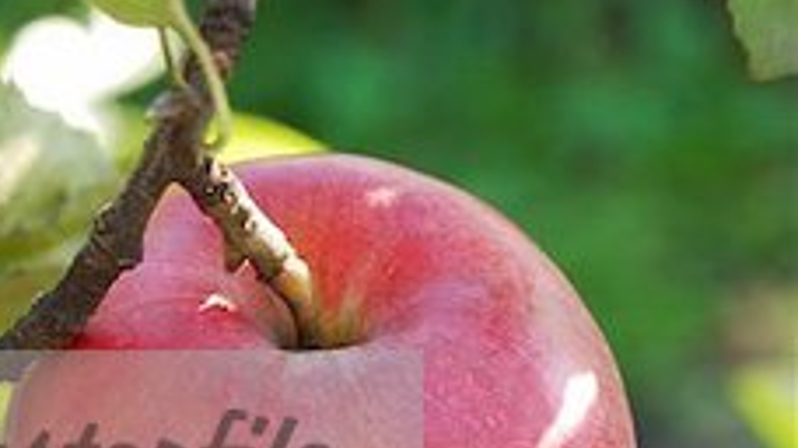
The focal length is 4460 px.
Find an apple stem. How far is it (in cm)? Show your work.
Location: (257, 246)
Edges: (201, 162), (323, 341)
Size in the image = √((323 − 201)² + (341 − 162)²) = 217 px
Actual size ≈ 2.7 cm
Depth = focal length × actual size ÷ size in the image = 4460 × 2.7 ÷ 217 = 55.5 cm
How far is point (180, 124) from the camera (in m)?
0.519
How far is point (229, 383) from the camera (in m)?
0.567
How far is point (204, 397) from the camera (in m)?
0.566
